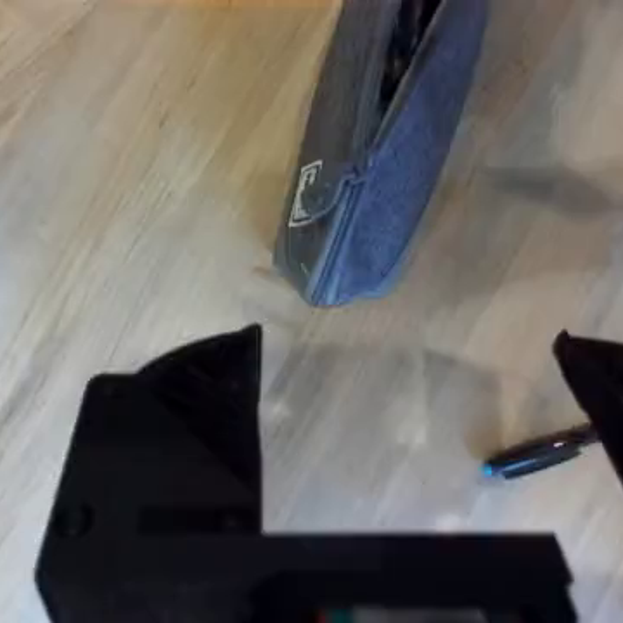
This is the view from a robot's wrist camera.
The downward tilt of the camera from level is 82°.
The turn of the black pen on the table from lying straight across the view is 19°.
